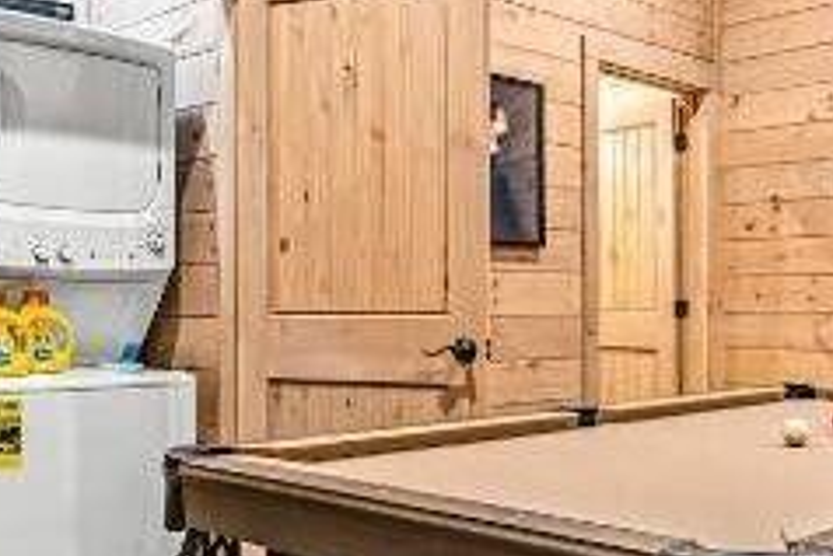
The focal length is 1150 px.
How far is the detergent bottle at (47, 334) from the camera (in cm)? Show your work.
Endpoints: (37, 285), (54, 374)
Actual span ≈ 27.2 cm
Span in the image = √((54 − 37)² + (374 − 285)²) = 91 px
Distance = focal length × actual span ÷ span in the image = 1150 × 27.2 ÷ 91 = 343.7 cm
